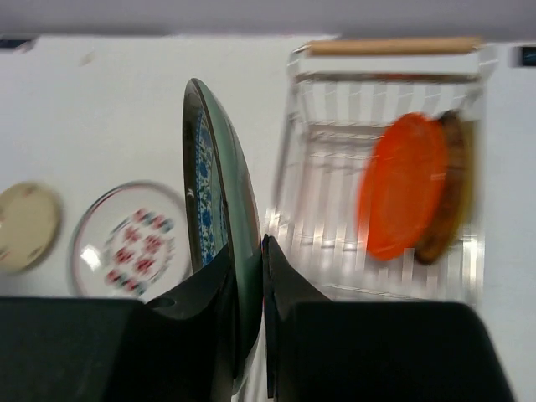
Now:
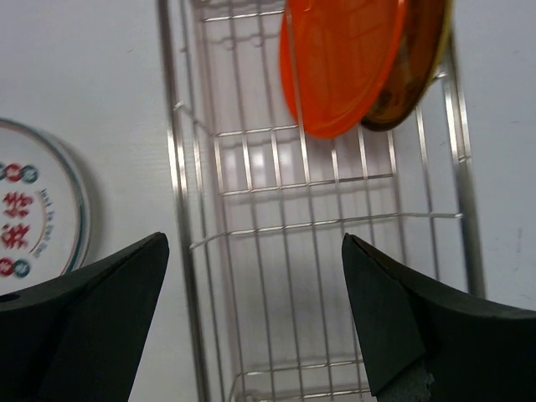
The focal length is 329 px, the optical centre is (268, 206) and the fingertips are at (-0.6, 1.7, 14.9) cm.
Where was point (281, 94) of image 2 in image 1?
[354, 215]
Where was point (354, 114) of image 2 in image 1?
[401, 246]
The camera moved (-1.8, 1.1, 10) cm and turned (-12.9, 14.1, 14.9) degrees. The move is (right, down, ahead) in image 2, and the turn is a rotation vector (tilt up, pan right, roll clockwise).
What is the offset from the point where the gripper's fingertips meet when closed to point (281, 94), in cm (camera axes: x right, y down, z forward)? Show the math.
Match in image 1: (354, 215)
Lens distortion: small
Without the rotation = (354, 215) rotated by (12.9, -14.1, -14.9) degrees = (263, 129)
Parallax in y = 129 - 94 = 35 px
Pixels from centre = 129 - 206 = -77 px
Depth = (focal length * move down - pixels from centre * move ahead) / parallax = (329 * 1.1 - (-77) * 10) / 35 = (361.9 - (-770)) / 35 = 1131.9 / 35 = 32.3 cm
Right of the camera = (x - centre x) * depth / focal length = (281 - 268) * 32.3 / 329 = 1.3 cm
Down from the camera = (y - centre y) * depth / focal length = (94 - 206) * 32.3 / 329 = -11.0 cm
Offset = (right, down, depth) - fingertips = (1.3, -11.0, 32.3) - (-0.6, 1.7, 14.9) = (1.9, -12.7, 17.4) cm
If I closed now, would that point be between the fingertips? no
